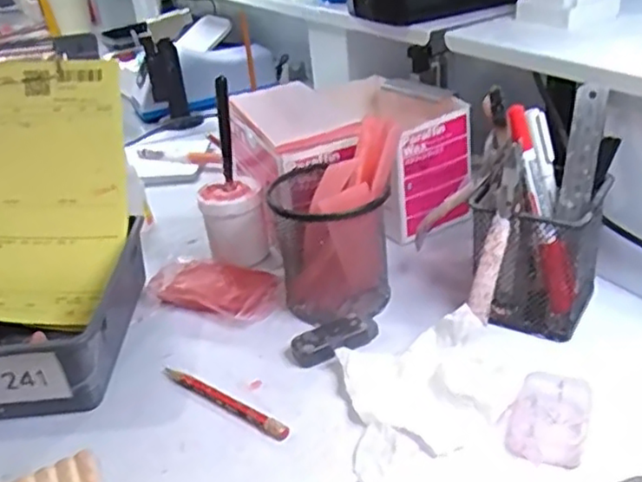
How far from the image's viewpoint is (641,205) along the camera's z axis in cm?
46.5

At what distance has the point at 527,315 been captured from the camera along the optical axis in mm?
461

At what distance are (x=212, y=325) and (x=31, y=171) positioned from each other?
19.4 cm

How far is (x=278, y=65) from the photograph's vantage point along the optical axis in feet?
3.490

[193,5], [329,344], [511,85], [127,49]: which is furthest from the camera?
[193,5]

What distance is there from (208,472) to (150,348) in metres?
0.142

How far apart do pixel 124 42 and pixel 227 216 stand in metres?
0.730

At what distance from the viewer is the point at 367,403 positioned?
41.2cm

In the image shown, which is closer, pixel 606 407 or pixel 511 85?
pixel 606 407

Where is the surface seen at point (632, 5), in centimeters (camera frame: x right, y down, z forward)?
(27.0, -20.4, 57.4)

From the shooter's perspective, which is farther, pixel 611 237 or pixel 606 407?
pixel 611 237

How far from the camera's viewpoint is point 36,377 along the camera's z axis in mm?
420

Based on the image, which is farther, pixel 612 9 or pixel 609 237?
pixel 612 9

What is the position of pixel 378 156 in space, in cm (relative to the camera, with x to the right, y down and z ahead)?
(3.9, -5.7, 44.8)

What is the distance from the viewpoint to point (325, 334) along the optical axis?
46.2 centimetres

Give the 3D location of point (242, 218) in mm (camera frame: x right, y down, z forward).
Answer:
(-66, -19, 556)

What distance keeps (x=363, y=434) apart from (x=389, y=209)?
23.2 centimetres

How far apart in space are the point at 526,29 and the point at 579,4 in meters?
0.047

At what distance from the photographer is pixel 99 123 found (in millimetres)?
524

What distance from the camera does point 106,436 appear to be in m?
0.427

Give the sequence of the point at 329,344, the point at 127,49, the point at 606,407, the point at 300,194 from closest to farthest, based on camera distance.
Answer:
the point at 606,407 → the point at 329,344 → the point at 300,194 → the point at 127,49

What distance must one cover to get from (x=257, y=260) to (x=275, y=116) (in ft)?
0.544

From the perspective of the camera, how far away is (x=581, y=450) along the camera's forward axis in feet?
1.214
